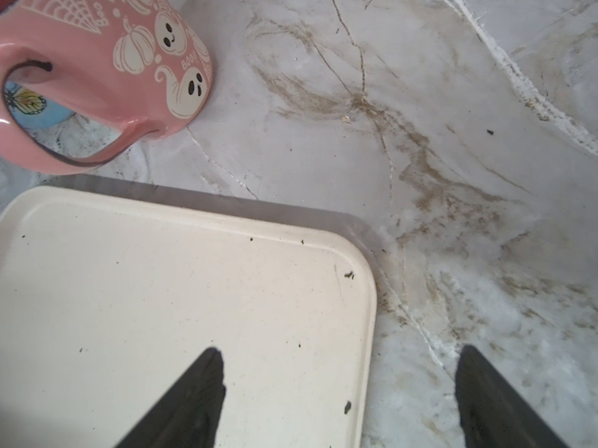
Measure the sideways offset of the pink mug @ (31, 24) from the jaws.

123 mm left.

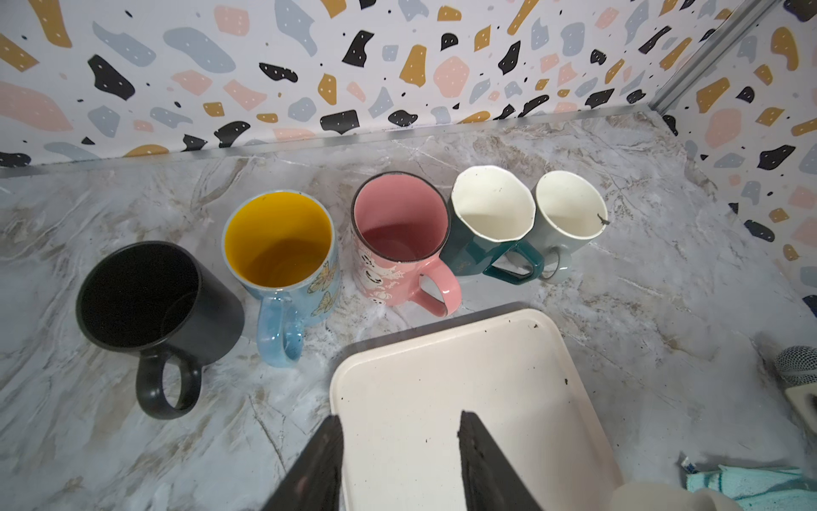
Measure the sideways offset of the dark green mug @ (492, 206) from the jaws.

102 mm right.

